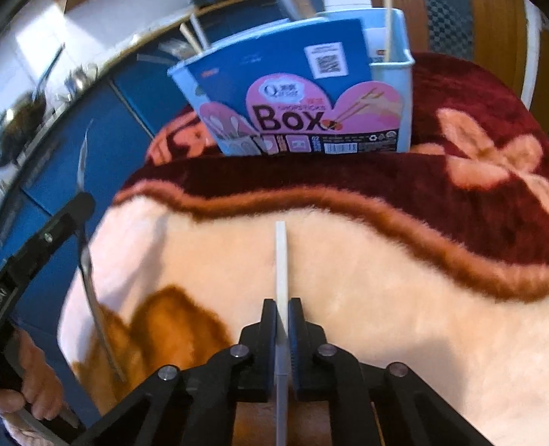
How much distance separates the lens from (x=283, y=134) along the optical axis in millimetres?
178

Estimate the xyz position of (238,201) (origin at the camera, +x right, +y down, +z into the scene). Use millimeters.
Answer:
(-28, -17, 182)

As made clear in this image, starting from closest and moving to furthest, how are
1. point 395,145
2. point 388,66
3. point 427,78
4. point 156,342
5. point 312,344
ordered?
1. point 312,344
2. point 388,66
3. point 156,342
4. point 395,145
5. point 427,78

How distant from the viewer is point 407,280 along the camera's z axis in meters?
0.11

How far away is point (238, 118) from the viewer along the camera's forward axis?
0.565ft

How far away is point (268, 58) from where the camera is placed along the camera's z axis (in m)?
0.12

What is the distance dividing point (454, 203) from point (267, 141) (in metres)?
0.15

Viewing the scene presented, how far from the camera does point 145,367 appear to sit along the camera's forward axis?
12.9 centimetres

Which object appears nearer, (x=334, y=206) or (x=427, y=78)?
(x=334, y=206)

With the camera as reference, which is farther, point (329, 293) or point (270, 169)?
point (270, 169)

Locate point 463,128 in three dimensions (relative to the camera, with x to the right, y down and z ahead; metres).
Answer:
(0.184, -0.100, 0.160)

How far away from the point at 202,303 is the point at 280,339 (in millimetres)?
64

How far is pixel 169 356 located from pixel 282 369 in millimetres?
84

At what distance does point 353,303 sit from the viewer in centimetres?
11.3

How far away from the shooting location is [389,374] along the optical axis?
2.32 inches

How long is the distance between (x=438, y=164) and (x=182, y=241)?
8.29 inches

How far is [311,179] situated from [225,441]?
0.16m

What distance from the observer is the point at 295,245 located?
5.63 inches

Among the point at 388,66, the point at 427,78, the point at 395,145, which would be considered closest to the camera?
the point at 388,66

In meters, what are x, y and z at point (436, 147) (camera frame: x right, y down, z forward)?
(0.149, -0.075, 0.171)

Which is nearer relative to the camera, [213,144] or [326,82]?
[326,82]

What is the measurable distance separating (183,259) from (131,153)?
1.983 ft

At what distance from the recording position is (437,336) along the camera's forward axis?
8.6cm
